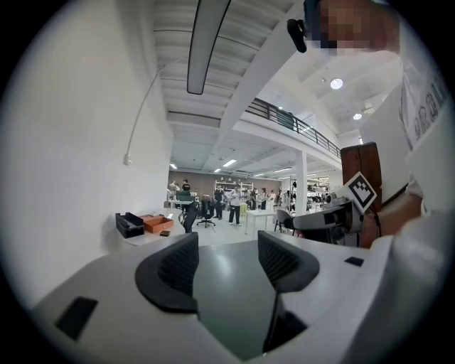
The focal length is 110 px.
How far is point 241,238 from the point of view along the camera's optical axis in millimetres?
2798

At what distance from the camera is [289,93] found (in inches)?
111.65

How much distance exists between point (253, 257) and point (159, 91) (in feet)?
9.879

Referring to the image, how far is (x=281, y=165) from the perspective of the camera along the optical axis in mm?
4581

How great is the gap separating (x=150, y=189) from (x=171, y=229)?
40.26 inches

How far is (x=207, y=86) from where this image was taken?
4.149 ft

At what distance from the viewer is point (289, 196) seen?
3413mm

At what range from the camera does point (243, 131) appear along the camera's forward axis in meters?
2.132

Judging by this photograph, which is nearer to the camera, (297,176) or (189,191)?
(297,176)

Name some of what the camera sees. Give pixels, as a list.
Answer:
- black box (130, 224)

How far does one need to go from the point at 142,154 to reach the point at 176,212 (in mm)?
882

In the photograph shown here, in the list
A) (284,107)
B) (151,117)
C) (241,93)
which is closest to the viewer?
(151,117)

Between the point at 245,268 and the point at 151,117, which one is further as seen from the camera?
the point at 245,268

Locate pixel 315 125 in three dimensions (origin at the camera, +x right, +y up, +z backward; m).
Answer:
(3.998, 2.567, -3.794)

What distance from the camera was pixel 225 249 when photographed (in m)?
1.844

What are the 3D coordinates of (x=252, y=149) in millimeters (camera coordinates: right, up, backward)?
(843, 1110, -3613)

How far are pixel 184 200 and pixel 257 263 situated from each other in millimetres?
3644

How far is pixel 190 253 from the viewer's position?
0.235 ft
